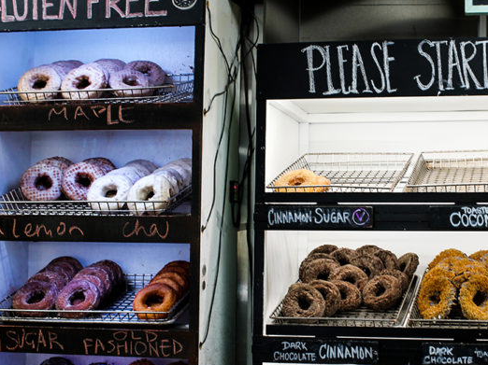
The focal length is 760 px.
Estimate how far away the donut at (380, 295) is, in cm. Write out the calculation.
Edges: (361, 292), (403, 292)
True span: about 17.1 cm
Apparent span = 403 - 361 = 42 px
Depth = focal length * true span / apparent span = 760 * 17.1 / 42 = 309.4 cm
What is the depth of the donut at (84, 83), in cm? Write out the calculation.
Edges: (61, 81), (108, 81)
True span: about 19.9 cm
Apparent span = 108 - 61 = 47 px
Depth = focal length * true span / apparent span = 760 * 19.9 / 47 = 321.8 cm
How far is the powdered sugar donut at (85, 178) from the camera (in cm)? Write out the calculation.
Edges: (104, 157), (66, 197)
True span: about 24.2 cm
Apparent span = sqrt((104 - 66)^2 + (197 - 157)^2) = 55 px
Depth = focal length * true span / apparent span = 760 * 24.2 / 55 = 334.4 cm
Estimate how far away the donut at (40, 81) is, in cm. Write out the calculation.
Edges: (17, 83), (60, 83)
True span: about 18.7 cm
Apparent span = 60 - 17 = 43 px
Depth = focal length * true span / apparent span = 760 * 18.7 / 43 = 330.5 cm
